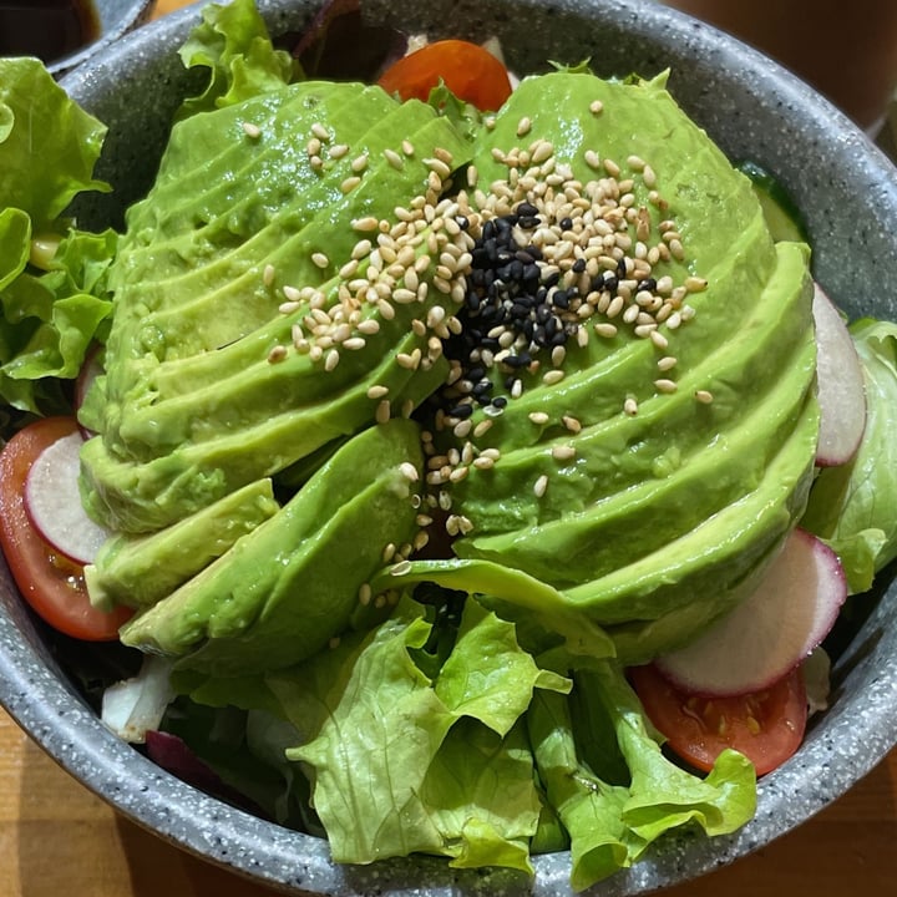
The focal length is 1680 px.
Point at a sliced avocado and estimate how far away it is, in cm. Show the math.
Pixel: (635, 421)
Edges: (645, 640), (660, 82)
Span in the image = √((660 − 645)² + (640 − 82)²) = 558 px
True span ≈ 9.1 cm
Distance from the camera = focal length × true span / span in the image = 1680 × 9.1 / 558 = 27.4 cm
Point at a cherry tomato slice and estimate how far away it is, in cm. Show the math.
Pixel: (726, 719)
Edges: (644, 709), (804, 730)
Span in the image = √((804 − 644)² + (730 − 709)²) = 161 px
True span ≈ 2.8 cm
Distance from the camera = focal length × true span / span in the image = 1680 × 2.8 / 161 = 29.2 cm
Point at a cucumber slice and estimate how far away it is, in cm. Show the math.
Pixel: (776, 204)
Edges: (748, 162), (800, 242)
Span in the image = √((800 − 748)² + (242 − 162)²) = 95 px
True span ≈ 1.9 cm
Distance from the camera = focal length × true span / span in the image = 1680 × 1.9 / 95 = 33.6 cm
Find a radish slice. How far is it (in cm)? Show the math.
Pixel: (765, 624)
Edges: (685, 689), (840, 562)
Span in the image = √((840 − 685)² + (689 − 562)²) = 200 px
True span ≈ 3.5 cm
Distance from the camera = focal length × true span / span in the image = 1680 × 3.5 / 200 = 29.4 cm
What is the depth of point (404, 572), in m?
0.27
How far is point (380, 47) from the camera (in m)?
0.34
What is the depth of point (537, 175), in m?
0.28
